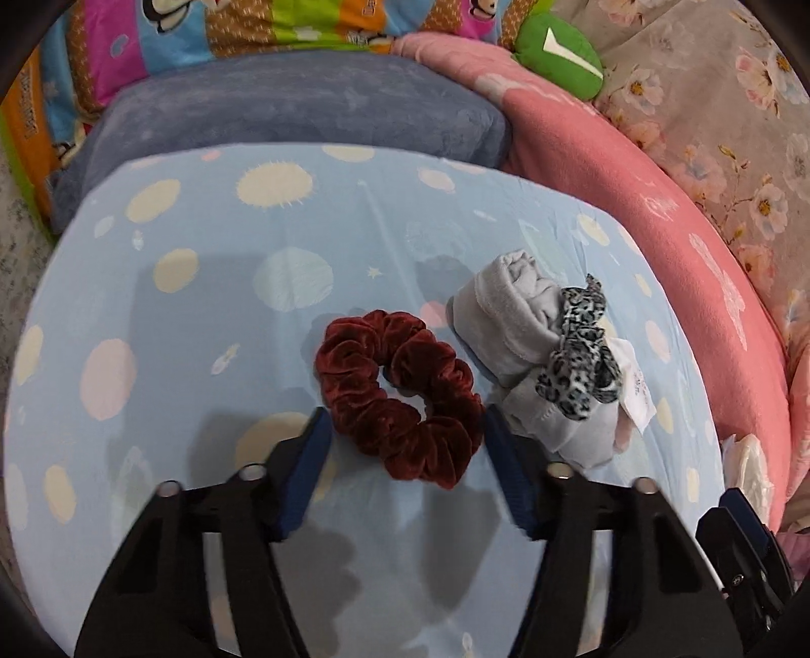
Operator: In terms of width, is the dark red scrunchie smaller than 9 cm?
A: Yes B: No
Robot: A
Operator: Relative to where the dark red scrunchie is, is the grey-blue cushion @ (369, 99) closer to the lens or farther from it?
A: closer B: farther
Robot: B
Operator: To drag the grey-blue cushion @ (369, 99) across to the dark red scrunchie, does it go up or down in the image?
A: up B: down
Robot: B
